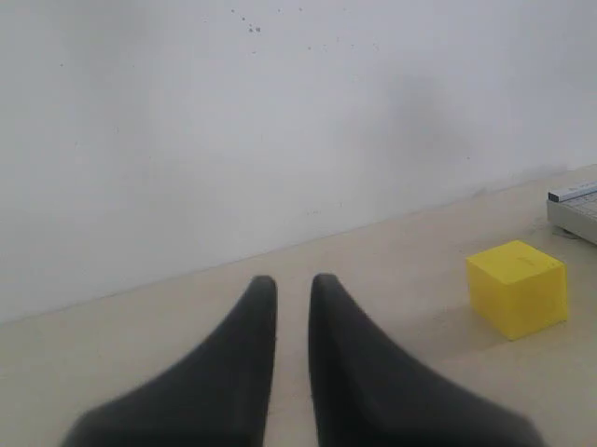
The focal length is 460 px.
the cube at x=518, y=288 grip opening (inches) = 4
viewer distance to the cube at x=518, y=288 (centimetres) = 40
